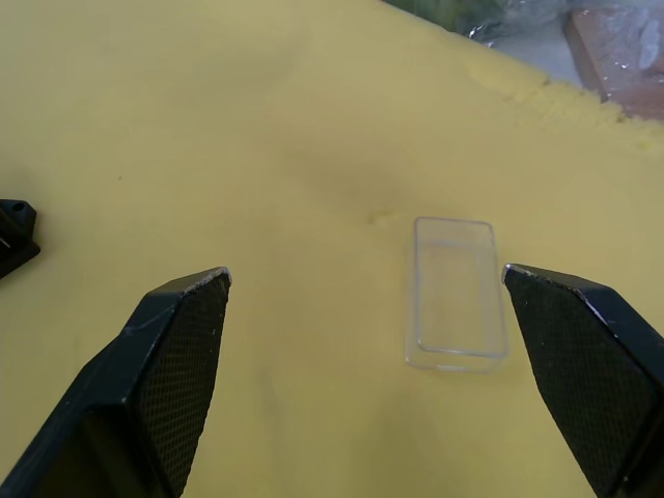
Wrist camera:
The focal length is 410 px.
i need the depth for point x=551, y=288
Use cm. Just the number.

8.2

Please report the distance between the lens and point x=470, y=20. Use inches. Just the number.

12.4

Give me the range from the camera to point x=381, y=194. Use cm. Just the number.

20.6

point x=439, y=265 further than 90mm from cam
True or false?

true

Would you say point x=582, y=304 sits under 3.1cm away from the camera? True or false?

false

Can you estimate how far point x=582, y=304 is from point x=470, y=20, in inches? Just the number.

12.3

